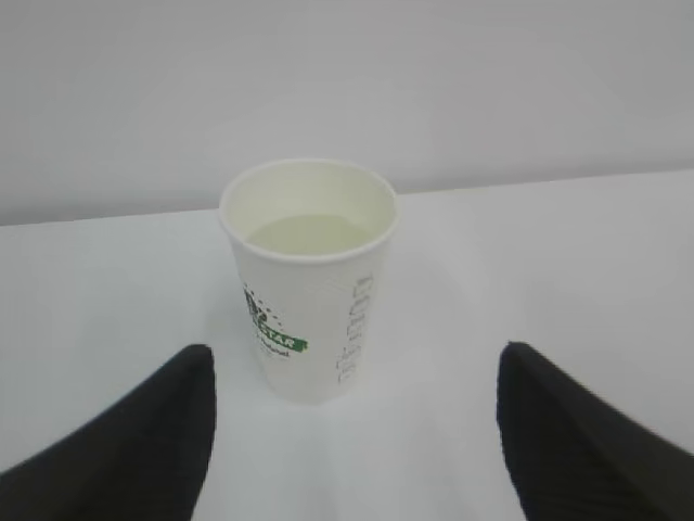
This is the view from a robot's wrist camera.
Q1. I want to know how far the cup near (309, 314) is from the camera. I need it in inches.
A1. 9.7

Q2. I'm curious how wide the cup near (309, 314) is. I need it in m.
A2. 0.071

